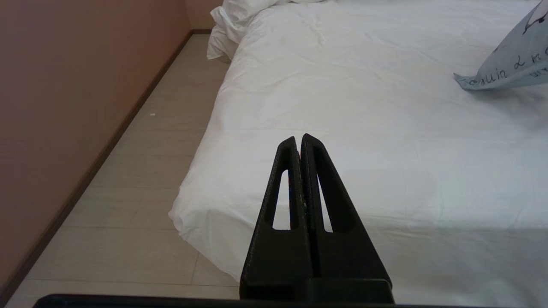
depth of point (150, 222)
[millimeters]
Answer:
The depth is 1069 mm.
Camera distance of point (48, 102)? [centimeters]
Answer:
102.1 cm.
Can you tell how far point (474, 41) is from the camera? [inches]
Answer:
About 32.5 in from the camera.
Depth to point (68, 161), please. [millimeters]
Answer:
About 1112 mm from the camera.
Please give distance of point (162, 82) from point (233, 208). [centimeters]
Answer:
Estimated: 162.4 cm.
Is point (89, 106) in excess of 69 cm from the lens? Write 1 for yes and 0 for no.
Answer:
1
